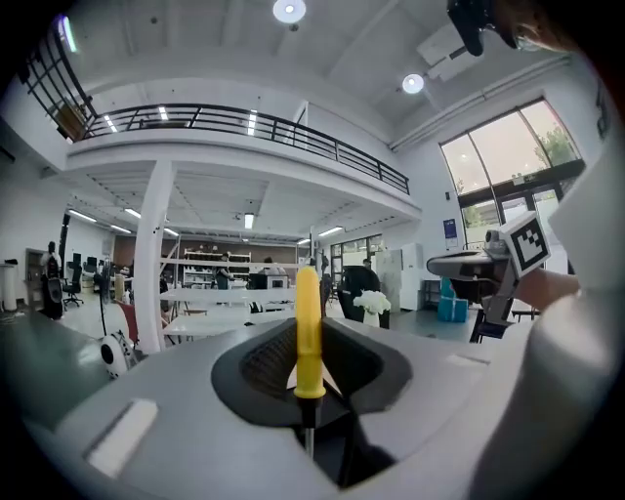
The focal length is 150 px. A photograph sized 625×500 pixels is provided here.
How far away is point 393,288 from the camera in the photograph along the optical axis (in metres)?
3.804

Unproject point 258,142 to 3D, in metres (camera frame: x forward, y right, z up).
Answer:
(1.687, -0.668, 1.424)

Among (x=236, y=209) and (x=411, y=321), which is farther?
(x=236, y=209)

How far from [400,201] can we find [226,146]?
3.666 meters

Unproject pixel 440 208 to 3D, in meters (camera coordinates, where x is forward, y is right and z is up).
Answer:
(3.086, 3.569, 1.041)

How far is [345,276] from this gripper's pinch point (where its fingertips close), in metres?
0.862

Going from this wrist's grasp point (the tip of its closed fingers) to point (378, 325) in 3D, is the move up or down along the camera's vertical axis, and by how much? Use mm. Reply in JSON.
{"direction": "down", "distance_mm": 288}

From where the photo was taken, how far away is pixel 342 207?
3.682 metres

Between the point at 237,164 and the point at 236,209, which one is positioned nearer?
the point at 237,164

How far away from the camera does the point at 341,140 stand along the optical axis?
3.074 metres

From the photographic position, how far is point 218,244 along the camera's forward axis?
19.518 feet

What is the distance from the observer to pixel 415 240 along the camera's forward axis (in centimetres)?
374.4

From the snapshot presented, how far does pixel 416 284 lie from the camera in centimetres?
325.7

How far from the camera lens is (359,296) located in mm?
822

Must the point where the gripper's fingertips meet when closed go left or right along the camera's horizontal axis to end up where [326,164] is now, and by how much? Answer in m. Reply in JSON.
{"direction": "right", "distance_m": 0.290}

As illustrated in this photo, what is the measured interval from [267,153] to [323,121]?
2277mm

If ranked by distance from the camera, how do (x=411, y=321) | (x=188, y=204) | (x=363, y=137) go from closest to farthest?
(x=411, y=321), (x=188, y=204), (x=363, y=137)

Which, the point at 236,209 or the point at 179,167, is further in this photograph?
the point at 236,209

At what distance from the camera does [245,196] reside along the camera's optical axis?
2.984m

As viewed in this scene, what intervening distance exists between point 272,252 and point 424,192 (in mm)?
6428

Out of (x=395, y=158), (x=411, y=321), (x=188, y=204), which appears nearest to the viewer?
(x=411, y=321)

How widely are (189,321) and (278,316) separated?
51.37 inches

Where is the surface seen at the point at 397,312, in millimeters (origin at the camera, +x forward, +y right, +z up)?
(3282, 2337, -1711)

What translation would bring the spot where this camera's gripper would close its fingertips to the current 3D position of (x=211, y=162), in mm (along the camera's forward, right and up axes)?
(1388, -1212, 1114)

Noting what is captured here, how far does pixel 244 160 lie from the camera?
167.9 cm

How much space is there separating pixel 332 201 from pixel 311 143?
54.17 inches

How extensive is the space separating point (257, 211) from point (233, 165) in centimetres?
219.0
